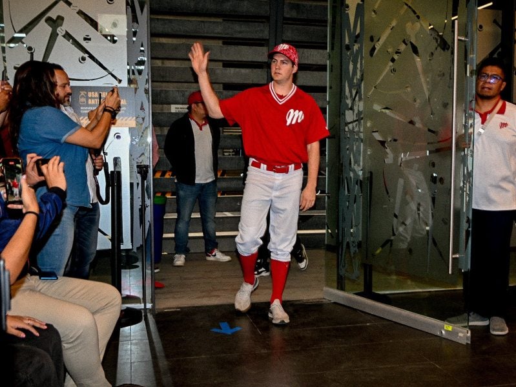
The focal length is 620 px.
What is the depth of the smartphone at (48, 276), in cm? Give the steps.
Edge pixels: (38, 275), (58, 276)
Actual size across the view ~ 8.8 cm
Size in pixels = sqrt((58 - 38)**2 + (276 - 275)**2) = 20 px
Distance from the camera = focal length * actual size / size in pixels = 620 * 8.8 / 20 = 272.8 cm
